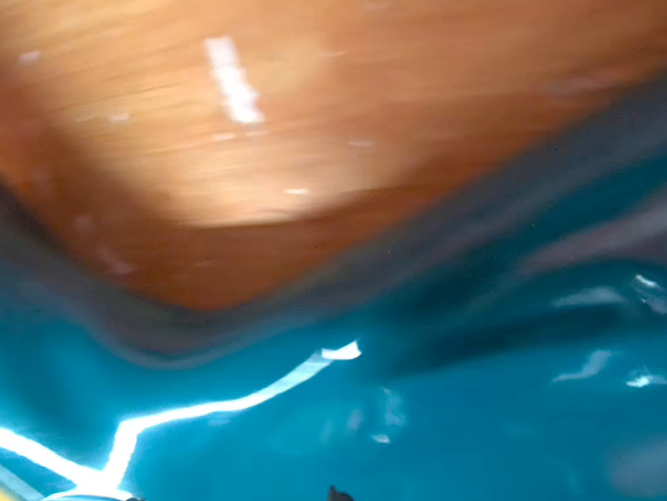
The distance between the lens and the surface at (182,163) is 15.8cm.
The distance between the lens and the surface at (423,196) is 14.3cm.
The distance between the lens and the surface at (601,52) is 12.4cm.
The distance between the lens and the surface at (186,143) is 15.6cm.
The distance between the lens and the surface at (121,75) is 15.5cm.
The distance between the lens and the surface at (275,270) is 16.1cm.
